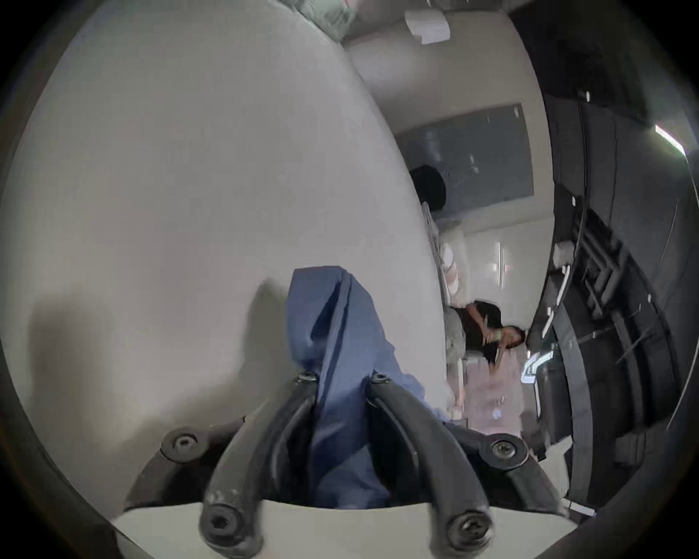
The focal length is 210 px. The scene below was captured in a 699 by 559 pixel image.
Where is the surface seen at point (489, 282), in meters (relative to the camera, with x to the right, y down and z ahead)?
(2.851, 0.076, 3.633)

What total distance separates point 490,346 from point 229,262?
1922mm

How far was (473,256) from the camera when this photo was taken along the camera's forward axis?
10.938ft

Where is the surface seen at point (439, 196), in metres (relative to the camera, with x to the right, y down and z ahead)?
(0.921, -0.848, 1.888)

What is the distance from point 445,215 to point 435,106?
1664 millimetres

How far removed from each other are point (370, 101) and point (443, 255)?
2644mm

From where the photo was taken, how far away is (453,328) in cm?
129.0

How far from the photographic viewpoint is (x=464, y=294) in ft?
12.008

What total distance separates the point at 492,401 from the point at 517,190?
184.17 inches

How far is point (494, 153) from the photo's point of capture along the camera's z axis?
2.046 meters

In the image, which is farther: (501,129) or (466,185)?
(466,185)

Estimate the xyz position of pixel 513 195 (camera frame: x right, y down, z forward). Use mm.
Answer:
(2521, -1290, 2376)

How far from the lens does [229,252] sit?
85 mm

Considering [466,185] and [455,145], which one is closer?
[455,145]

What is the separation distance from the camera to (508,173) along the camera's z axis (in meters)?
2.163

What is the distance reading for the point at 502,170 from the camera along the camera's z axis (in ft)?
7.124

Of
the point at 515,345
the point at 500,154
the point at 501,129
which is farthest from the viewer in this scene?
the point at 500,154

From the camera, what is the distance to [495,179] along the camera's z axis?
2308 millimetres

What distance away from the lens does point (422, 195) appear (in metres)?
1.859

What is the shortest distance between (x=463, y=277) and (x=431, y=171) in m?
2.350

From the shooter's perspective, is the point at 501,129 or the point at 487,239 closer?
the point at 501,129

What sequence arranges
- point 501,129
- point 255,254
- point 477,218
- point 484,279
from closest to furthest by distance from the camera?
point 255,254 → point 501,129 → point 477,218 → point 484,279

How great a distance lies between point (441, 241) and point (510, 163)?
5.435ft
